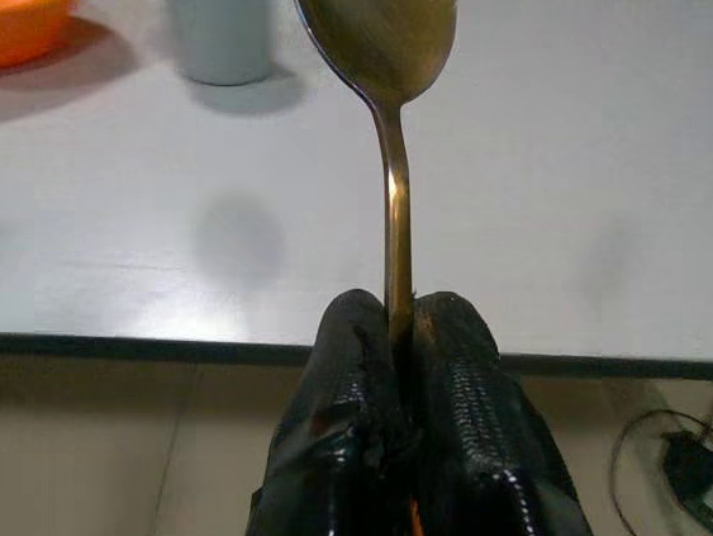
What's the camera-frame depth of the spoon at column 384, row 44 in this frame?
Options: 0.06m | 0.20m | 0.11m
0.11m
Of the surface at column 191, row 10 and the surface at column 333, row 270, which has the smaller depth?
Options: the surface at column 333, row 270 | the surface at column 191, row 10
the surface at column 333, row 270
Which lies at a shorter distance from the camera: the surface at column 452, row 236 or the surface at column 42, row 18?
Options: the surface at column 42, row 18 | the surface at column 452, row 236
the surface at column 452, row 236
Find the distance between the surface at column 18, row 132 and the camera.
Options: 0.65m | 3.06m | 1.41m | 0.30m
0.30m
